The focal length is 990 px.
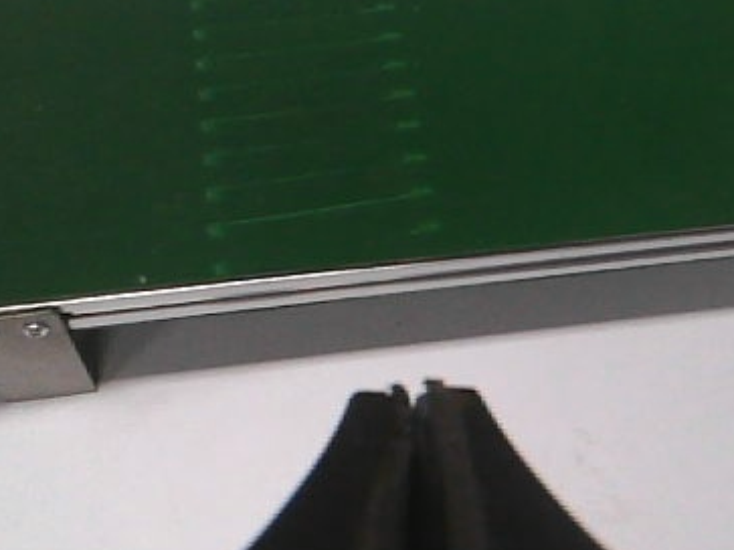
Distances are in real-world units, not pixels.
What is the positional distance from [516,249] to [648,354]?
95mm

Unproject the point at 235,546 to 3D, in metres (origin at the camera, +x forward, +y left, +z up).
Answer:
(0.361, 0.046, -0.096)

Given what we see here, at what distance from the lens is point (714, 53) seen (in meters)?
0.385

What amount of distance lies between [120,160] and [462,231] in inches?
4.86

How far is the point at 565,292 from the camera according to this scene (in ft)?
1.359

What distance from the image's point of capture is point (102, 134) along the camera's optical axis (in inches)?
14.14

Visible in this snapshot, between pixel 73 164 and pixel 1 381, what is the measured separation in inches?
3.27

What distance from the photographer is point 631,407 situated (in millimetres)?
390

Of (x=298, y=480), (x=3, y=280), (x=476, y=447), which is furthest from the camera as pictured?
(x=298, y=480)

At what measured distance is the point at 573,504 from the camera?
0.371 metres

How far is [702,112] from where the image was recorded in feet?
1.218

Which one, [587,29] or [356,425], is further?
[587,29]

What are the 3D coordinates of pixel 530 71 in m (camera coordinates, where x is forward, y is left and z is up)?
(0.379, -0.063, 0.079)

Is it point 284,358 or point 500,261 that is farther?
point 284,358

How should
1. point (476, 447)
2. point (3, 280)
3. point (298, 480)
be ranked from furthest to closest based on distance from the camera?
point (298, 480) → point (3, 280) → point (476, 447)

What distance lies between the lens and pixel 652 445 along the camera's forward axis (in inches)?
15.08

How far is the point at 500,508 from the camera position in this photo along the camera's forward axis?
0.087 meters

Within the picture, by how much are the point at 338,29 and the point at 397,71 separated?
30mm

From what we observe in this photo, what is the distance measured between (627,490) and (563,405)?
0.040m

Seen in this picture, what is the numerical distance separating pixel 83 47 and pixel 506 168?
0.543 feet

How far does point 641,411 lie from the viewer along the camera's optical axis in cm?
39.0

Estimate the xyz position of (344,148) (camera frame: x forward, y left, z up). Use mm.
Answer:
(360, 8, 46)
